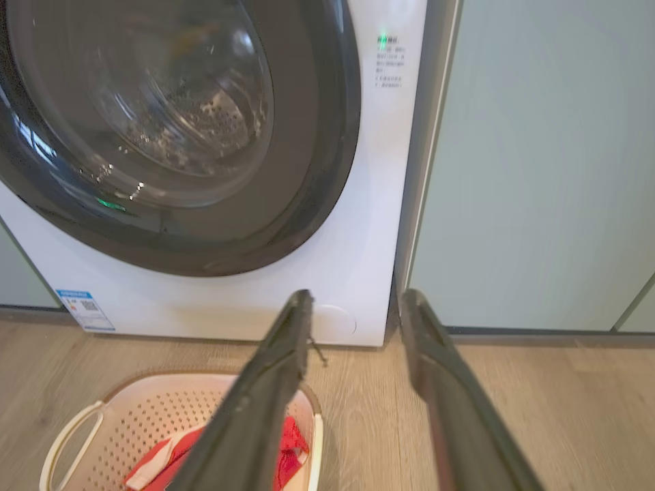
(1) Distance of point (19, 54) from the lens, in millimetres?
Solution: 388mm
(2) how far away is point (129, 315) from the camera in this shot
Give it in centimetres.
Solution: 65.4cm
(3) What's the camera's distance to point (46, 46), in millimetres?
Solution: 389mm
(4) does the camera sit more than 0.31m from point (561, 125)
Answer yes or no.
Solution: yes
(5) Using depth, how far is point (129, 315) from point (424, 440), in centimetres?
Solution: 57.9cm
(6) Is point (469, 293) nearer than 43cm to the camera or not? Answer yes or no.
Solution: no
